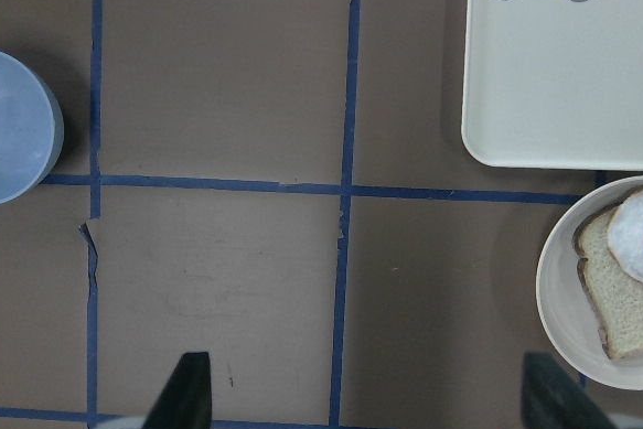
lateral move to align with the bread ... 27.3 cm right
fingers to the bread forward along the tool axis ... 30.6 cm
